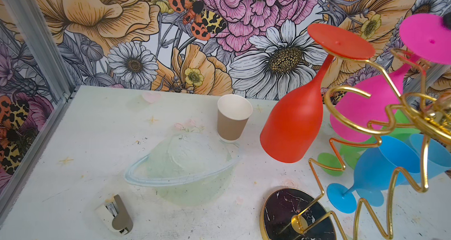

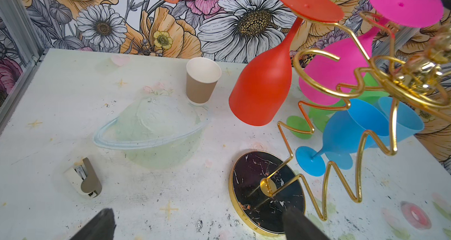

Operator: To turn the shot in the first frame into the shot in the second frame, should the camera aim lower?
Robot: yes
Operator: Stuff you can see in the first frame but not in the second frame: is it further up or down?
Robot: up
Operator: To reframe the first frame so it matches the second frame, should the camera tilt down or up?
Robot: down
